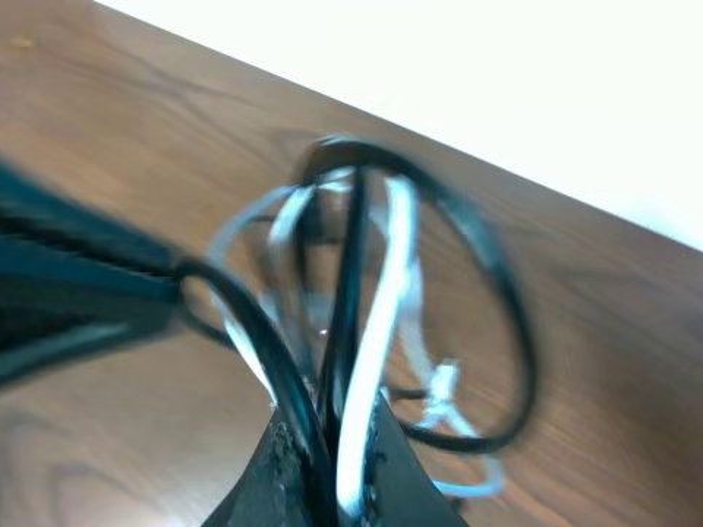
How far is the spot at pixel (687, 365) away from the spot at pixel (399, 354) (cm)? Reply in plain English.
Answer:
The distance from the spot at pixel (687, 365) to the spot at pixel (399, 354) is 28.3 centimetres.
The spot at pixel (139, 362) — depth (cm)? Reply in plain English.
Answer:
Relative to the camera, the spot at pixel (139, 362) sits at a depth of 50.6 centimetres.
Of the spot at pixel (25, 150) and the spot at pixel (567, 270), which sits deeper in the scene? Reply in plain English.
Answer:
Comparing how far the spot at pixel (25, 150) and the spot at pixel (567, 270) are from the camera, the farther is the spot at pixel (25, 150).
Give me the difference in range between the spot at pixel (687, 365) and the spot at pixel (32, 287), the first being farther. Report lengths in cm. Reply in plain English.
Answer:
The front-to-back separation from the spot at pixel (32, 287) back to the spot at pixel (687, 365) is 39.6 centimetres.
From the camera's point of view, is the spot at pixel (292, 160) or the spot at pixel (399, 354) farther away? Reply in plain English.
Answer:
Between the spot at pixel (399, 354) and the spot at pixel (292, 160), the object deeper in the scene is the spot at pixel (292, 160).
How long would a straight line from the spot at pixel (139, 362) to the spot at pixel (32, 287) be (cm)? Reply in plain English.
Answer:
The actual distance between the spot at pixel (139, 362) and the spot at pixel (32, 287) is close to 45.8 centimetres.
